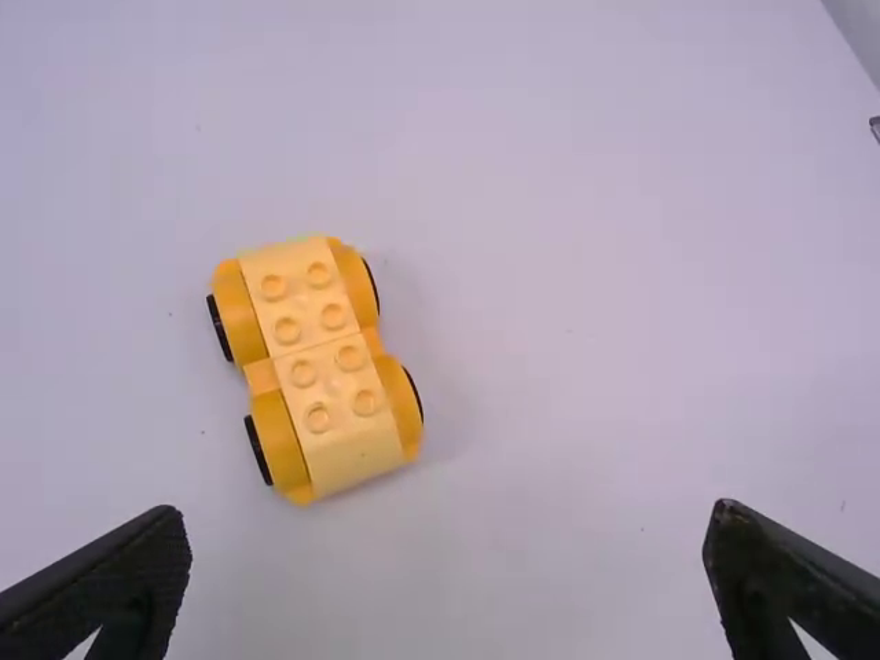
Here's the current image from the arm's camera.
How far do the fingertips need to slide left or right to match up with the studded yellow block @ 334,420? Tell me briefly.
Probably 1.4 inches to the left.
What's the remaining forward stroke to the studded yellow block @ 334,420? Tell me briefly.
About 3.0 inches, forward only.
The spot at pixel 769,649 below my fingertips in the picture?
Yes.
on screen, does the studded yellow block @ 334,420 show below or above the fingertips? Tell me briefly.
In the photo, the studded yellow block @ 334,420 is above the fingertips.
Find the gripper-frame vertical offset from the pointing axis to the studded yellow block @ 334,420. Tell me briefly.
Move the gripper 1.1 inches down.
